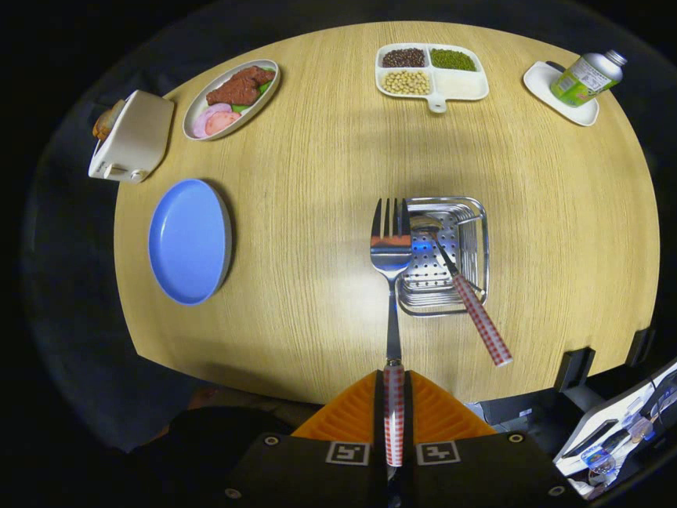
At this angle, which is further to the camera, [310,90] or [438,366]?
[310,90]

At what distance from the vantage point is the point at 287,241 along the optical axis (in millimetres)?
325

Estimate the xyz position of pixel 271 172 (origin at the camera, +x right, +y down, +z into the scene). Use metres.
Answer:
(-0.097, -0.128, 0.331)

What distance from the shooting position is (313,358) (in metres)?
0.325

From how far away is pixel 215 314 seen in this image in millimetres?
371

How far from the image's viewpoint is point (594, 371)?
0.199 metres

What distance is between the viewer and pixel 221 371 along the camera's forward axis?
0.383 meters

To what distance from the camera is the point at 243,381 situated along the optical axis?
1.209 feet

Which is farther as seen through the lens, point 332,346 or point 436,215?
point 332,346

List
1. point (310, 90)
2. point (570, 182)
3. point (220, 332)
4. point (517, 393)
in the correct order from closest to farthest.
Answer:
1. point (570, 182)
2. point (517, 393)
3. point (310, 90)
4. point (220, 332)

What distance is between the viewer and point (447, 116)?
25.9cm

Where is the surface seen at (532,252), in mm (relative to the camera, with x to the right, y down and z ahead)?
(221, -7, 236)

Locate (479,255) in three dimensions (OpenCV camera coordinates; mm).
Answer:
(156, 0, 254)

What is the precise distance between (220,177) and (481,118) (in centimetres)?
38.1

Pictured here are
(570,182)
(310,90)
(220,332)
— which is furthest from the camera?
(220,332)

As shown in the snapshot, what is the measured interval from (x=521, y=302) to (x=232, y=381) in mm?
474

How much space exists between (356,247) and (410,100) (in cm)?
23.4

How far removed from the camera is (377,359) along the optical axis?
0.298 meters

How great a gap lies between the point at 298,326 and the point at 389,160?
0.265 m

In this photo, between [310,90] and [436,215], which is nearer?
[436,215]

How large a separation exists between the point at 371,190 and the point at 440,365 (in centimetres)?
26.2

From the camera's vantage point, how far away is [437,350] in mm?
273

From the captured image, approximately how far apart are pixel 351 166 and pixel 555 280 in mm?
298
